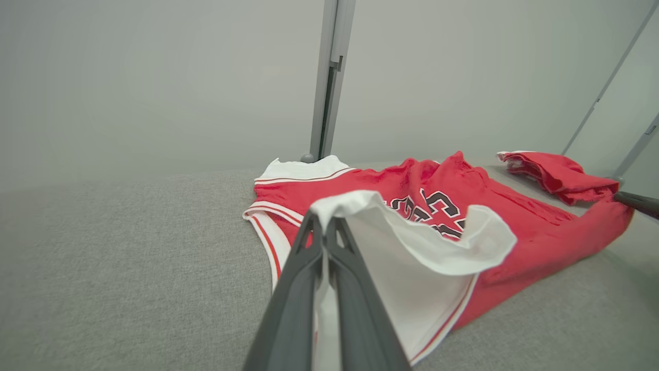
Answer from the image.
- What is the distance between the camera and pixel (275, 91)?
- 23.8 in
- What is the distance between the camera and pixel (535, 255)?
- 9.1 in
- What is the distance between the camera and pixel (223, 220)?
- 10.3 in
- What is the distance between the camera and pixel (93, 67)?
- 18.2 in
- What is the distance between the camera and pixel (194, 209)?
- 10.7 in
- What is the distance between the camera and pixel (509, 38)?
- 27.0 in
